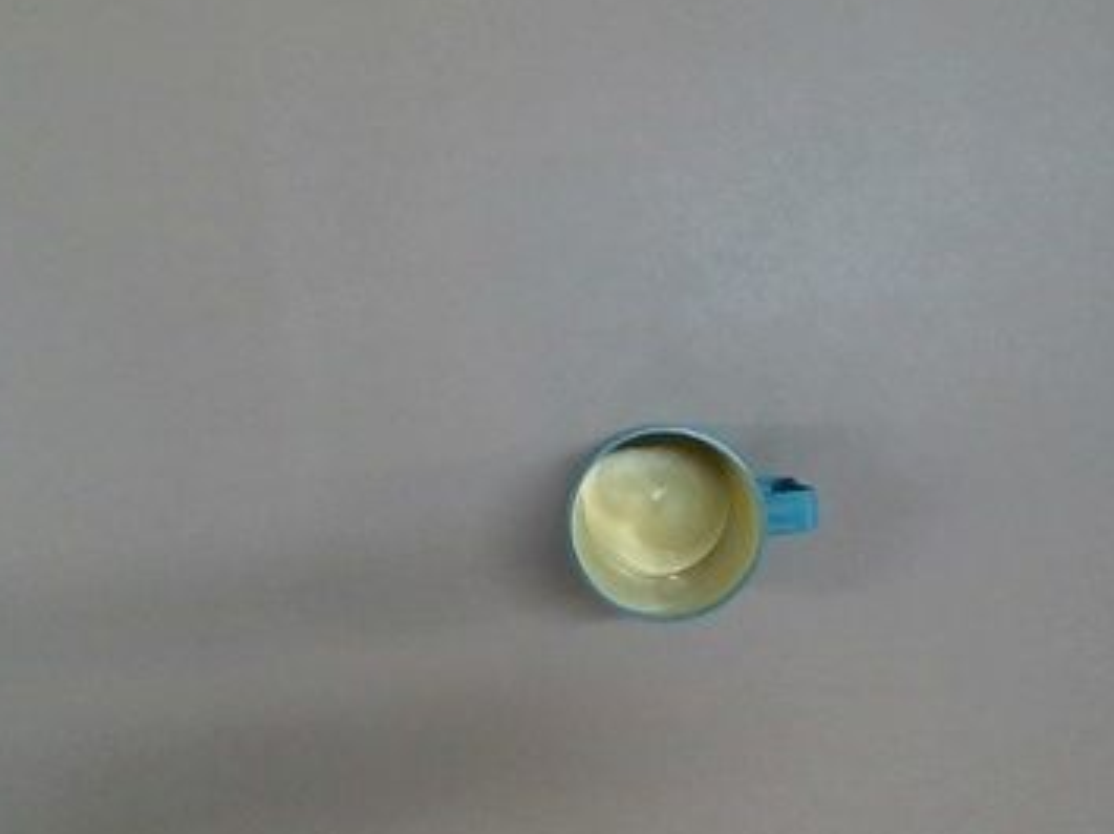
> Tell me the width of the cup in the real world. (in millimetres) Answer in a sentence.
The true width of the cup is 97 mm.
